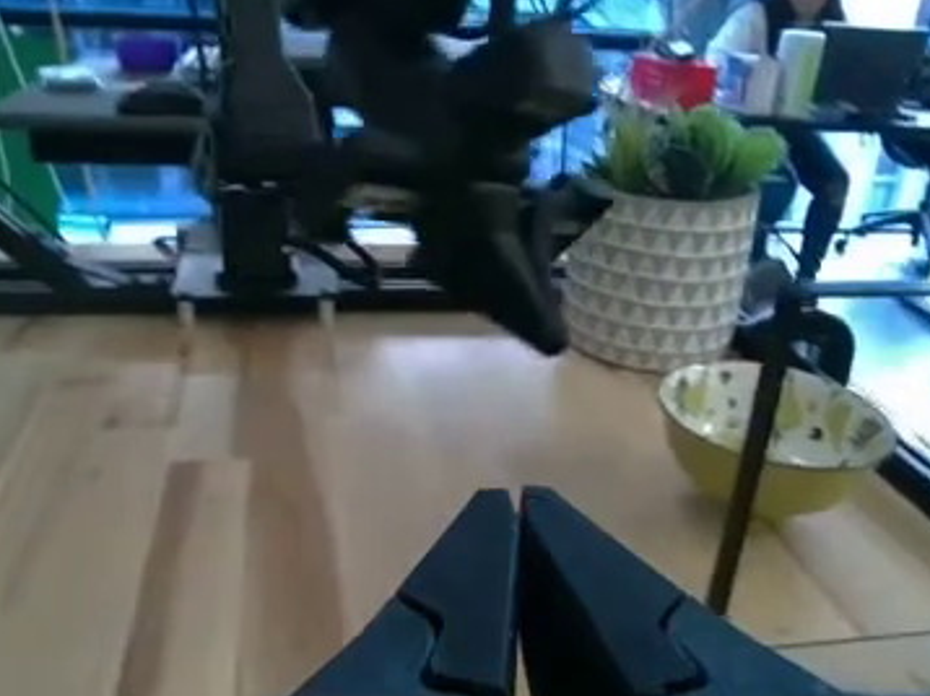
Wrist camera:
the green plant located at 681,154 tip-to-tip length: 121 mm
the green plant located at 681,154 aperture needed: 59 mm
